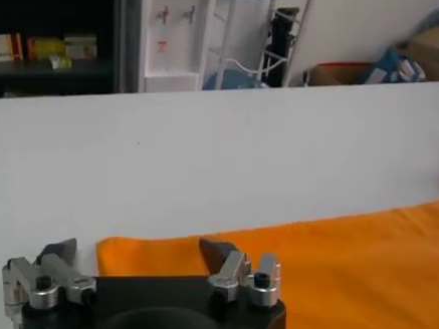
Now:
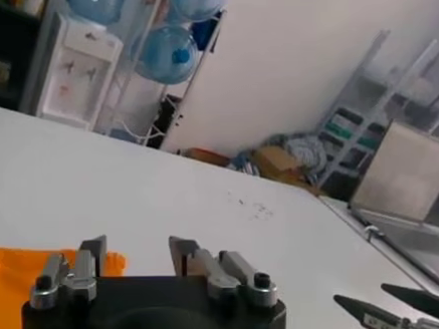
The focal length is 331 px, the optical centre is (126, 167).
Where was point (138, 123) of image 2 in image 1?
[247, 56]
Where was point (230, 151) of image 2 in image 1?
[371, 54]
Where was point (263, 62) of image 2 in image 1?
out of view
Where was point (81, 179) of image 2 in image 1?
[338, 171]
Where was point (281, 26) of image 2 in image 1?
out of view
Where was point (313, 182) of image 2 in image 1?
out of view
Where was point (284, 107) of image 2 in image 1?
out of view
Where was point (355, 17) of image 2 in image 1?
out of view
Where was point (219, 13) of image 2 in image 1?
out of view
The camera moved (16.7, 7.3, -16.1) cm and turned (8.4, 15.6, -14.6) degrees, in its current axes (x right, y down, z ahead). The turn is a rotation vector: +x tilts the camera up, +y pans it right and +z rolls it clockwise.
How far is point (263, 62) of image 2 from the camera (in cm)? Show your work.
Match in image 1: out of view, so can't triangulate
Depth: about 215.1 cm
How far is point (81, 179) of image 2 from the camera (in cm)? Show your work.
Match in image 1: (338, 171)
Lens distortion: small
Corrected for the turn = (338, 171) rotated by (-8.4, -15.6, 14.6) degrees = (219, 254)
Shift in x = 219 - 81 = 138 px
Pixels from centre = 219 - 126 = 93 px
Depth = (focal length * move right - pixels from centre * move ahead) / shift = (331 * 16.7 - 93 * (-16.1)) / 138 = (5527.7 - (-1497.3)) / 138 = 7025 / 138 = 50.9 cm
